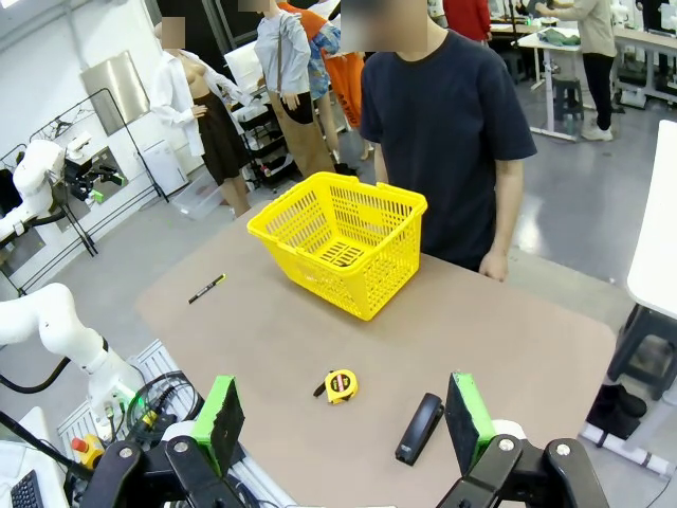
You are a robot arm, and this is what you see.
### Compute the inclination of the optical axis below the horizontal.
37 degrees

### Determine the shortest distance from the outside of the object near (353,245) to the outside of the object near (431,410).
21.9cm

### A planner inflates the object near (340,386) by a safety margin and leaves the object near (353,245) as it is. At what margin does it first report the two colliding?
11.1cm

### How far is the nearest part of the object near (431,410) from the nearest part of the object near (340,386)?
13.4cm

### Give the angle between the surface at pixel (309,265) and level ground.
81 degrees

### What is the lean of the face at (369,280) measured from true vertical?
11 degrees

